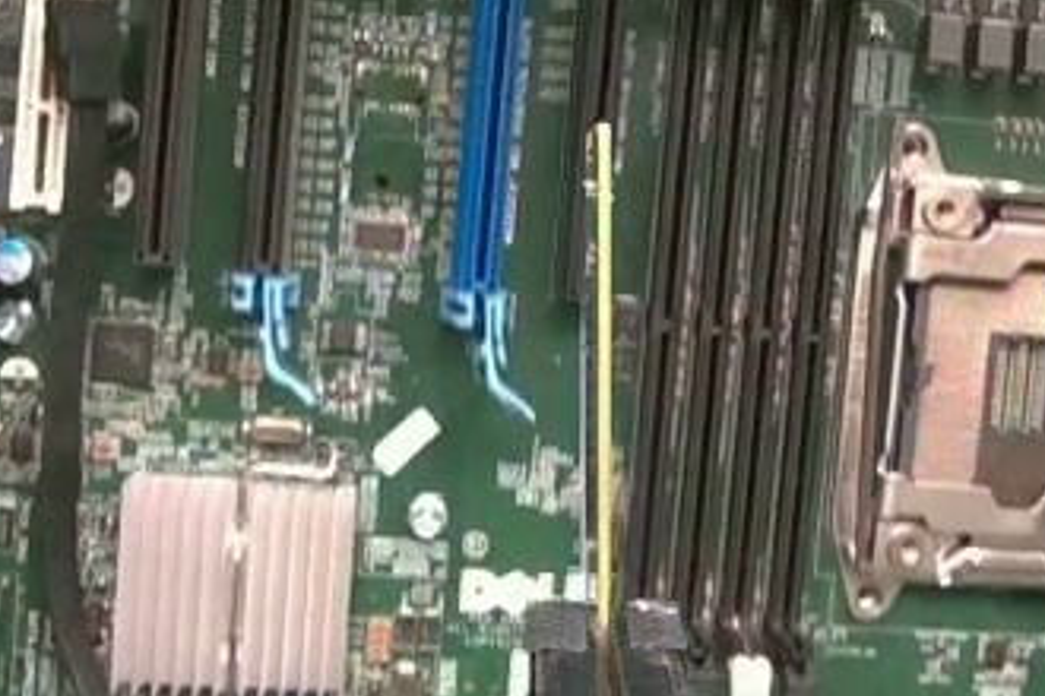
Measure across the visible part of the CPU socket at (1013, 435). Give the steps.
Real size: about 8.3 cm
Endpoints: (1004, 586), (1028, 188)
Size in pixels = sqrt((1028 - 1004)^2 + (586 - 188)^2) = 399 px
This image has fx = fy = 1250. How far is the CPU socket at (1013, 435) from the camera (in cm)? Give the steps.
Depth = focal length * real size / size in pixels = 1250 * 8.3 / 399 = 26.0 cm
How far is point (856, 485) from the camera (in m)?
0.256
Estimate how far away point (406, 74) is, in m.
0.244
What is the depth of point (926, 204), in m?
0.250
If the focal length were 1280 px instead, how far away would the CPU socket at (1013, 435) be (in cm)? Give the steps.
Depth = focal length * real size / size in pixels = 1280 * 8.3 / 399 = 26.6 cm
